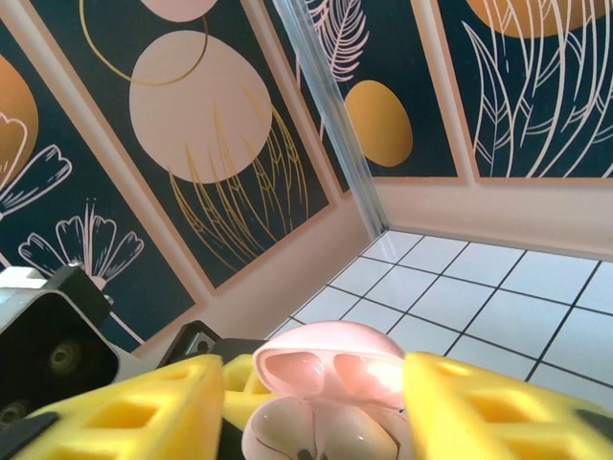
the rounded lavender plastic charging case @ column 332, row 373 sideways distance from gripper (cm): 0.5 to the right
forward gap from the fingertips along the approach axis to the rounded lavender plastic charging case @ column 332, row 373 (cm): 0.8
